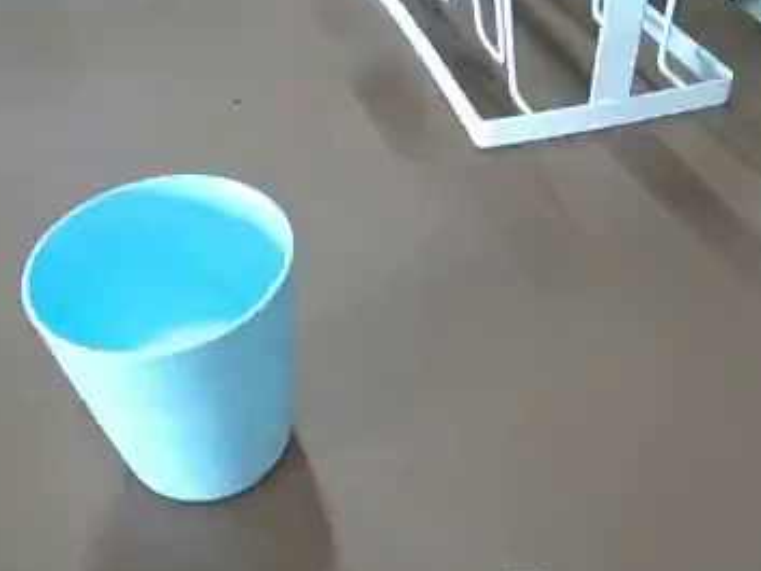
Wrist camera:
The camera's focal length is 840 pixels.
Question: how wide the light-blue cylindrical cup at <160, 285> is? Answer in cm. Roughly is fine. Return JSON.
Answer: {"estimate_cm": 7}

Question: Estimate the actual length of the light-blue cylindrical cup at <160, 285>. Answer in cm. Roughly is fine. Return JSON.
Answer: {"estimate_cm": 10}

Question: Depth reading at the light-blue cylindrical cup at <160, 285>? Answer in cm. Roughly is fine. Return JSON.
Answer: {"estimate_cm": 29}

